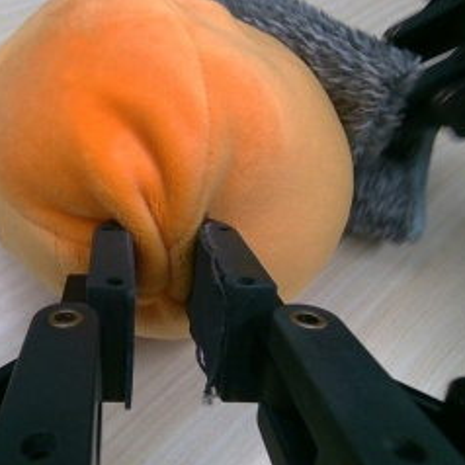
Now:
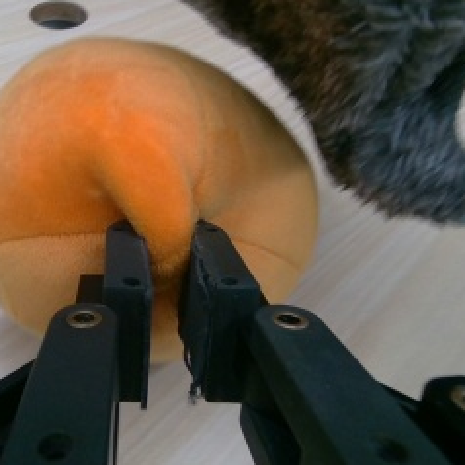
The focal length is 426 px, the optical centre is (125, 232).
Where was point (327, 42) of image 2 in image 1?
moved
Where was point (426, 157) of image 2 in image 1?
moved
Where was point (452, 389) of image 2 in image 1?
on the gripper
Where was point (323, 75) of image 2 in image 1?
moved
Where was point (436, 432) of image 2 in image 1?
on the gripper
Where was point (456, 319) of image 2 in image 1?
out of view
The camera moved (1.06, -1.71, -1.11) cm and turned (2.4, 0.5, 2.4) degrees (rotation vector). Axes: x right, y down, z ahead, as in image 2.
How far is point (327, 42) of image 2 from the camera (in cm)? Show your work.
Same point in image 1: it moved, so can't triangulate
Estimated depth ≈ 11.1 cm
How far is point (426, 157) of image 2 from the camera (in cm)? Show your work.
Same point in image 1: it moved, so can't triangulate
Estimated depth ≈ 11.8 cm
